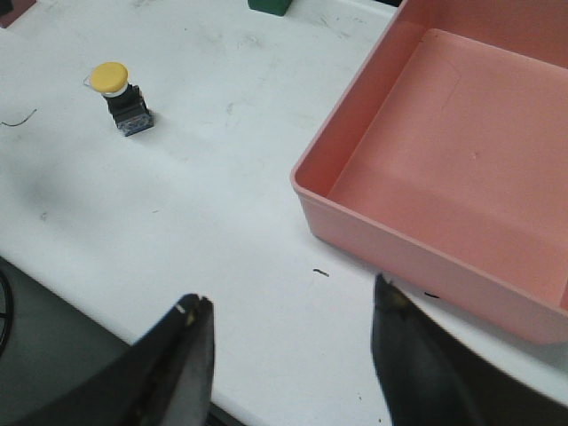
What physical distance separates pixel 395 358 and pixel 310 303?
296mm

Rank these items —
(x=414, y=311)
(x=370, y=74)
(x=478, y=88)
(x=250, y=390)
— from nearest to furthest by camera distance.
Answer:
(x=414, y=311) → (x=250, y=390) → (x=370, y=74) → (x=478, y=88)

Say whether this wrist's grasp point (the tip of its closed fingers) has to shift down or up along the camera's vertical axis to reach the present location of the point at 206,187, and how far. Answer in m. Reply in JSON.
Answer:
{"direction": "up", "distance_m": 0.047}

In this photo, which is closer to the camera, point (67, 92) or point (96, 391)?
point (96, 391)

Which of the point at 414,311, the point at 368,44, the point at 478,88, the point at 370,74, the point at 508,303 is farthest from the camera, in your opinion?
the point at 368,44

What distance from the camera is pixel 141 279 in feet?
1.346

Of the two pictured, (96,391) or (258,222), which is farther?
(258,222)

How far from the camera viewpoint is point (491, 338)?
1.179 feet

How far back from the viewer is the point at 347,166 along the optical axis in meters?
0.441

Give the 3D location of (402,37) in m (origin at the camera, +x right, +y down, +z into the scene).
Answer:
(0.120, -0.164, 0.437)

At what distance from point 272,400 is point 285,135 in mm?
261

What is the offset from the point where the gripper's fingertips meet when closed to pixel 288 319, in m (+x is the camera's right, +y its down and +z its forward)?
(0.004, 0.070, 0.264)

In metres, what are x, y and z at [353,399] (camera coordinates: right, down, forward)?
(0.057, 0.156, 0.348)

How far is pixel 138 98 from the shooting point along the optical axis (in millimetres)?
462

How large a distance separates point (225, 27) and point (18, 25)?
28.6cm

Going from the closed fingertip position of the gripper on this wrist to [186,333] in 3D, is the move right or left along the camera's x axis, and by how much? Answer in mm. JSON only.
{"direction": "left", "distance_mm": 23}

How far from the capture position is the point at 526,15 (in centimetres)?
44.6

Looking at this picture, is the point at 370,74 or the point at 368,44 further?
the point at 368,44

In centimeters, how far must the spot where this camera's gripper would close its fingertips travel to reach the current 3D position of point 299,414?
26.7

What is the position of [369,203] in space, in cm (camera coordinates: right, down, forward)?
(8.5, 0.1, 42.1)

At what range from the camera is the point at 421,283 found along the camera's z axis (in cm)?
36.6

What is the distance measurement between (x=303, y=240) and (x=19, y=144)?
0.342 metres

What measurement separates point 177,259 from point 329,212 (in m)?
0.167

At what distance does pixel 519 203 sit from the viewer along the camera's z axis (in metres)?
0.408

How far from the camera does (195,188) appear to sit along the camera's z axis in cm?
45.1

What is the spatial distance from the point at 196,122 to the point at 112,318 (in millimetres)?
224

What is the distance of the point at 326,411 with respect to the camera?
346mm
